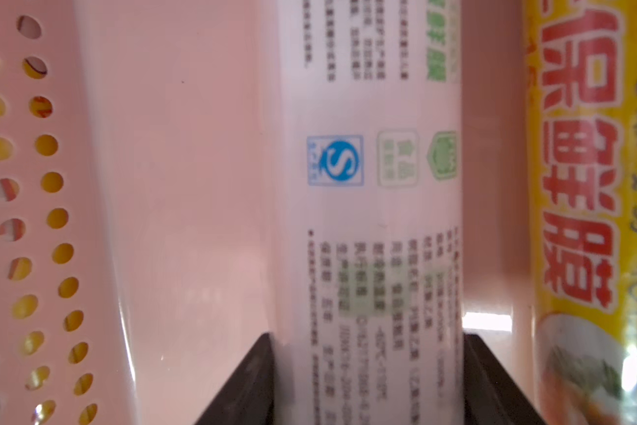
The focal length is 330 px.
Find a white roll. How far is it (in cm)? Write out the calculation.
Pixel: (371, 185)
Opposite edges: (272, 175), (460, 172)
Size in the image = √((460 − 272)² + (175 − 172)²) = 188 px
True size ≈ 4.7 cm
Depth = focal length × true size ÷ size in the image = 330 × 4.7 ÷ 188 = 8.2 cm
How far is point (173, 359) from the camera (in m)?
0.170
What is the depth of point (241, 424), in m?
0.066
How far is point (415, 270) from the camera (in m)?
0.077
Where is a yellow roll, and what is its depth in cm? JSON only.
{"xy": [611, 134], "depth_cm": 8.0}
